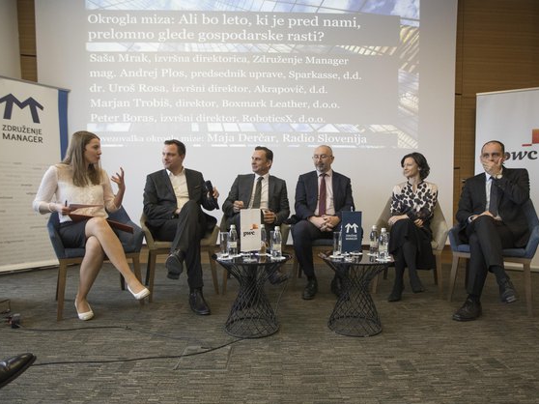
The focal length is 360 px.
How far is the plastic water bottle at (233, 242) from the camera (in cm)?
250.0
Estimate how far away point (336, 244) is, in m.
2.553
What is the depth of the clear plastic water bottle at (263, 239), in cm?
252.3
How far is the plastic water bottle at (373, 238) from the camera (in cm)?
261.9
